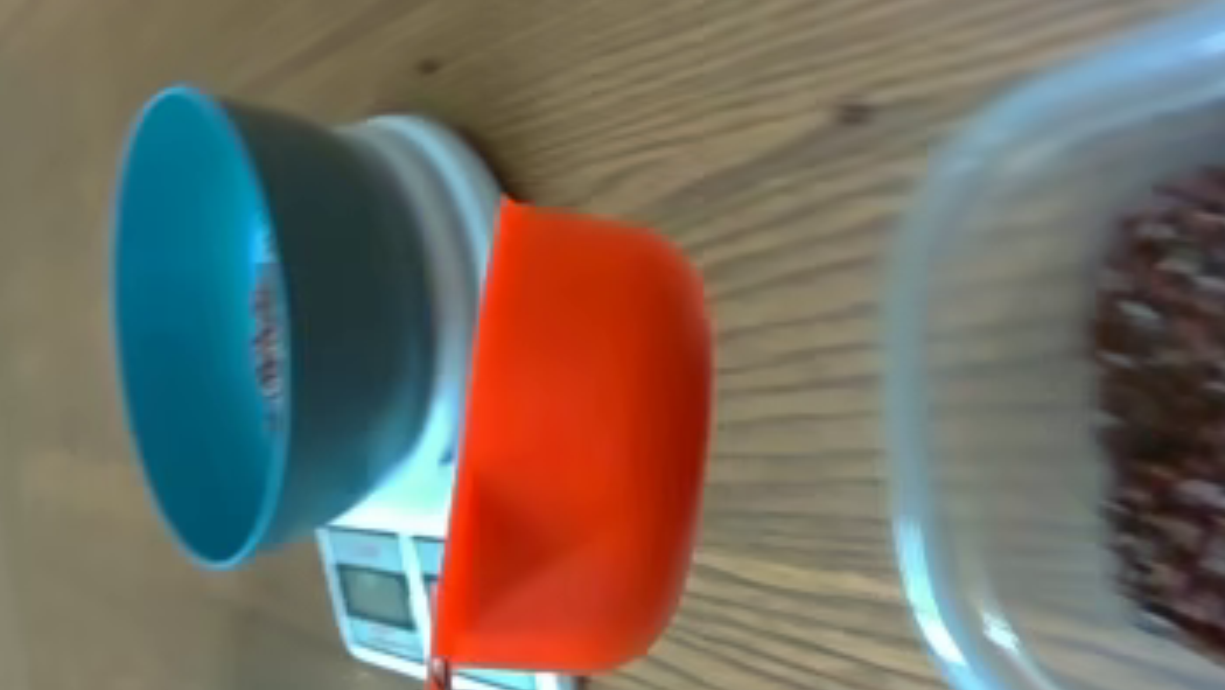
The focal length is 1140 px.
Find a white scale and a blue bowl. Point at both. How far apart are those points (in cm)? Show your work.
White scale: at (383, 544), depth ~ 46.0 cm
Blue bowl: at (306, 429), depth ~ 34.0 cm
Gap across the image ~ 5.3 cm
Depth gap = 46.0 - 34.0 = 12.0 cm
Distance = sqrt(gap across the image**2 + depth gap**2) = sqrt(5.3**2 + 12.0**2) = 13.1 cm
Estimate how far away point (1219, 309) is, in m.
0.191
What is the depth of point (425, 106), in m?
0.447
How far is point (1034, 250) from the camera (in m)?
0.201
